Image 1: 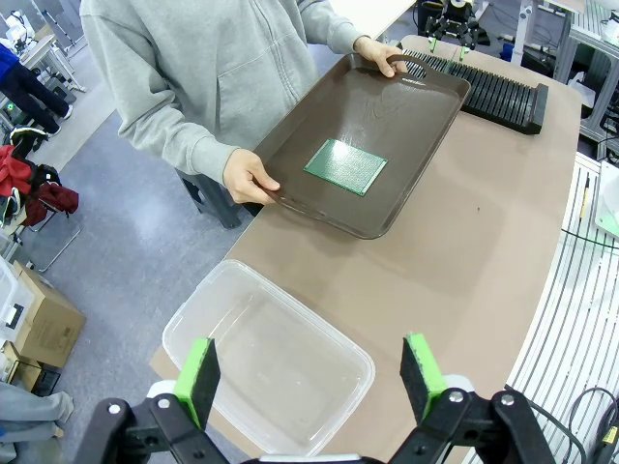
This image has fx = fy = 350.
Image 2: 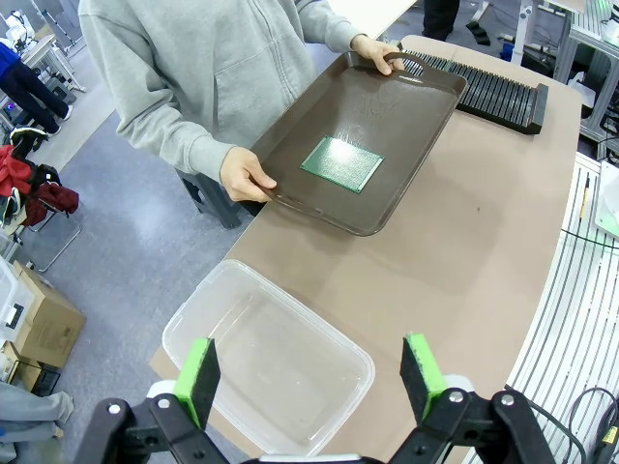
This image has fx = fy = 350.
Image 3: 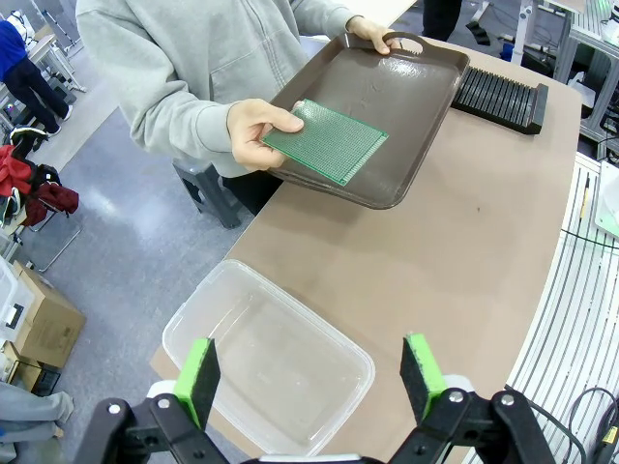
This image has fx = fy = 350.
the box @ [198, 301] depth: 58.8 cm.
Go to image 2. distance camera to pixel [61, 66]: 317.0 cm.
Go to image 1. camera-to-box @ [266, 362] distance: 59.6 cm.
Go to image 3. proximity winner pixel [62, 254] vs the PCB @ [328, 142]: The PCB @ [328, 142].
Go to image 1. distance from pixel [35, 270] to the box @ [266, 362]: 247.3 cm.
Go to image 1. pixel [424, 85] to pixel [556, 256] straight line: 50.9 cm.
